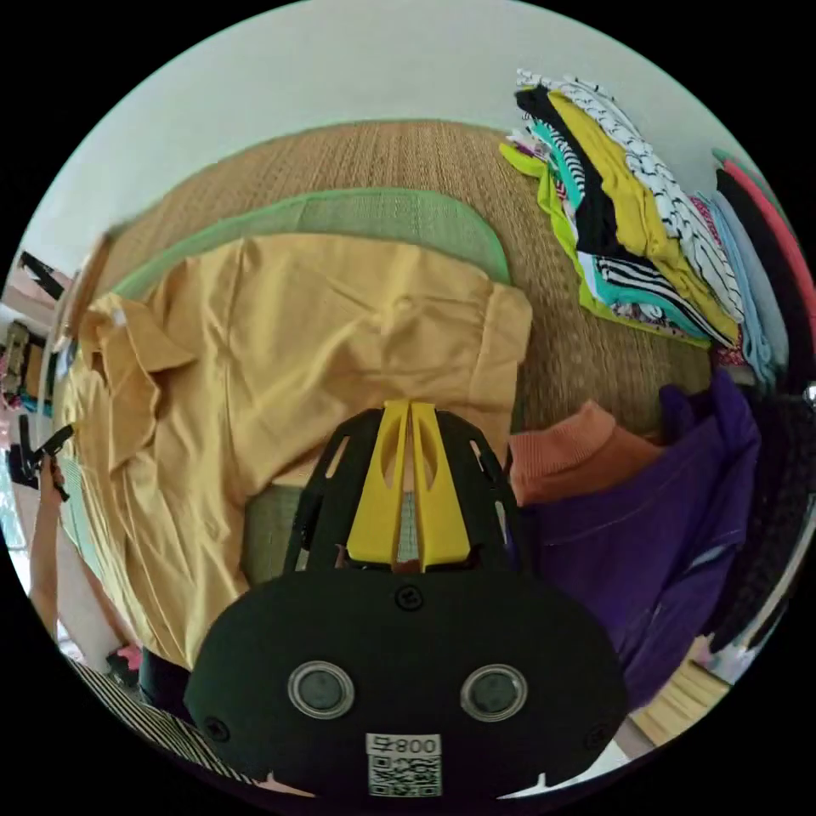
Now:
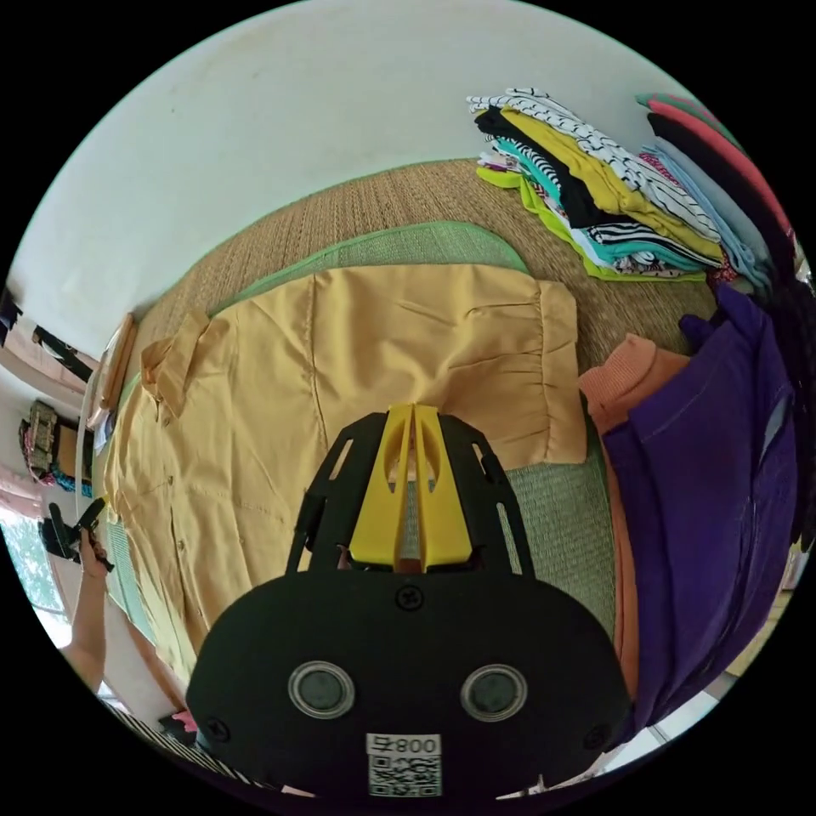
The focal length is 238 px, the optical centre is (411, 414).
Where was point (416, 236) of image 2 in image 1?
[397, 204]
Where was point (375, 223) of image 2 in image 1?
[360, 176]
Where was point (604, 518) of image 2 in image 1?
hidden
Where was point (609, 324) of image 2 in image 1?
[580, 369]
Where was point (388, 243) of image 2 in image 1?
[362, 205]
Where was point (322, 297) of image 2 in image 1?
[269, 258]
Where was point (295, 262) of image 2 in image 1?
[261, 206]
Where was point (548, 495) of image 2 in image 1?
hidden
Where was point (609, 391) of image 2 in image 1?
[537, 464]
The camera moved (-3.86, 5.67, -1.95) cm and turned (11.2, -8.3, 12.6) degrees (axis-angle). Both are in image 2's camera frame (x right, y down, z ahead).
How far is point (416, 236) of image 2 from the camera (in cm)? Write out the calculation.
In image 1: (397, 204)
Lens distortion: too large to triangulate
Depth by eye: about 28.7 cm
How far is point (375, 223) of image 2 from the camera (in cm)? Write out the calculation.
In image 1: (360, 176)
Lens distortion: too large to triangulate
Depth by eye: about 31.7 cm
